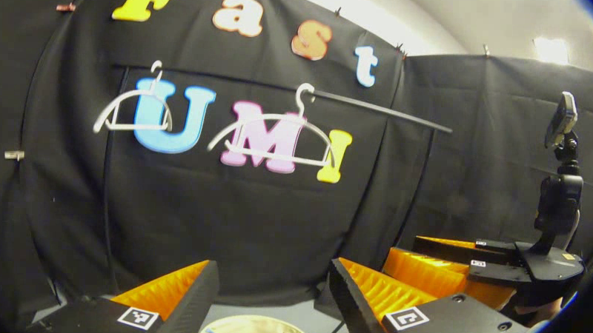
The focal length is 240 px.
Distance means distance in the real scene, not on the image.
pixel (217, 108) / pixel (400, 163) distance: 96.1 cm
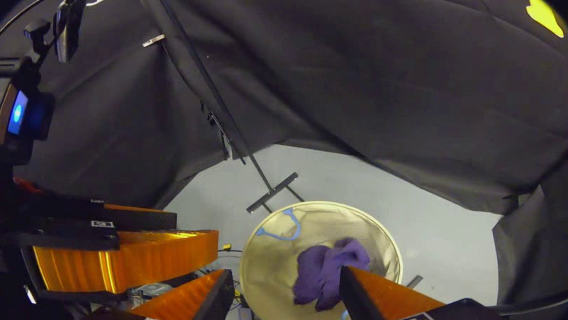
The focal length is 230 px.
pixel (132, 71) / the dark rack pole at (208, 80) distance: 55.8 cm
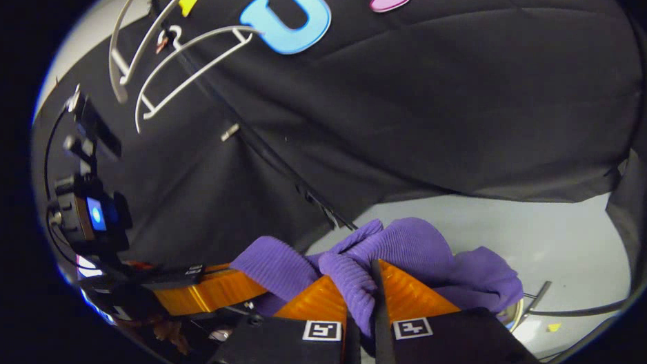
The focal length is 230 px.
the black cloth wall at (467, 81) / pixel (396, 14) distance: 28.1 cm
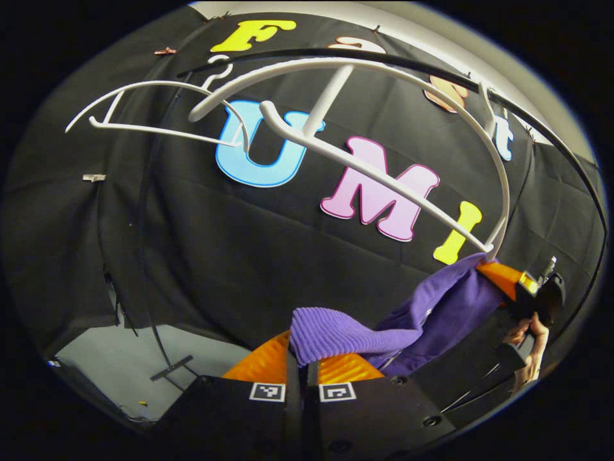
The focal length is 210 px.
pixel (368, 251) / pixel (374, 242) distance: 4.1 cm
